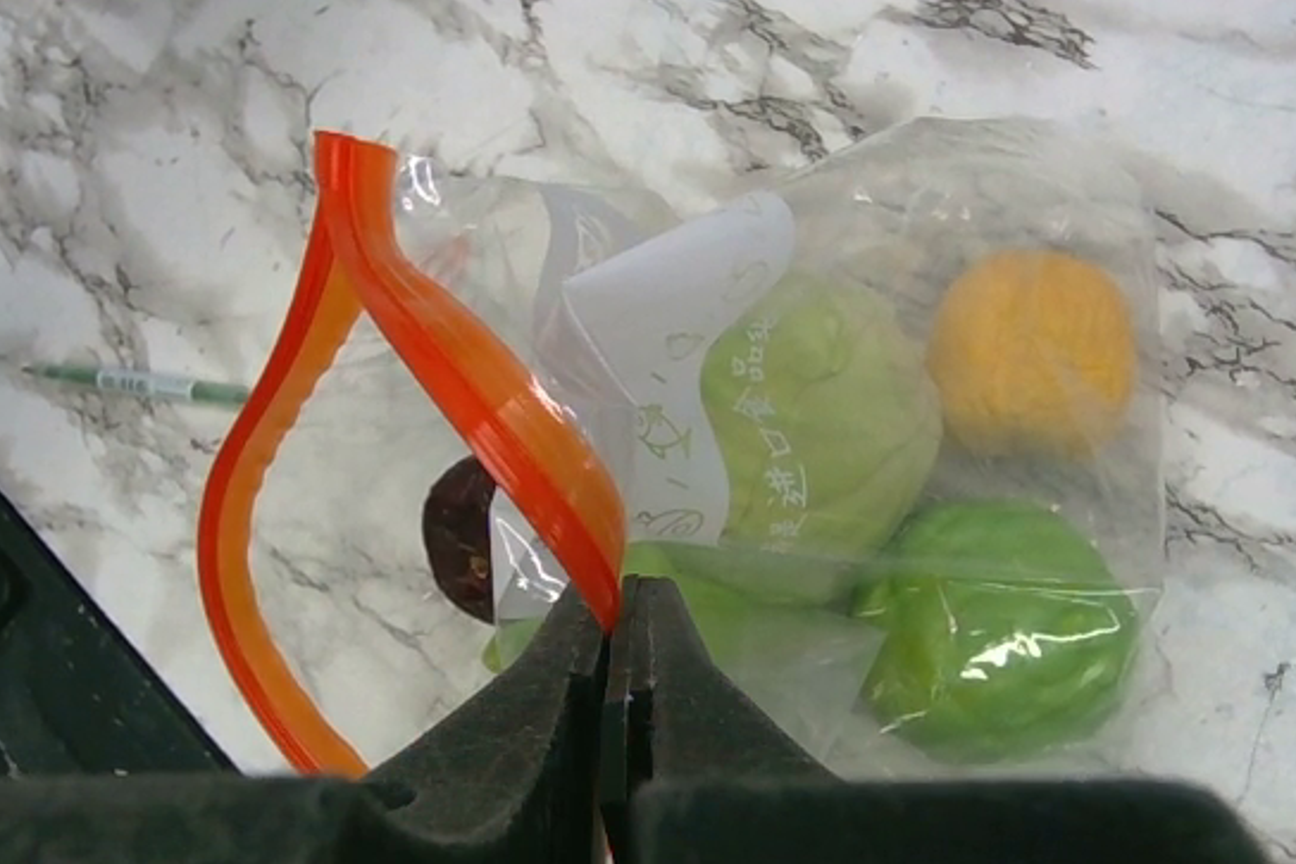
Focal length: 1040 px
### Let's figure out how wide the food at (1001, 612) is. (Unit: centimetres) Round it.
Just about 7 cm.

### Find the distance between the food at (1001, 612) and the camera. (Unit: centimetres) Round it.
27 cm from the camera.

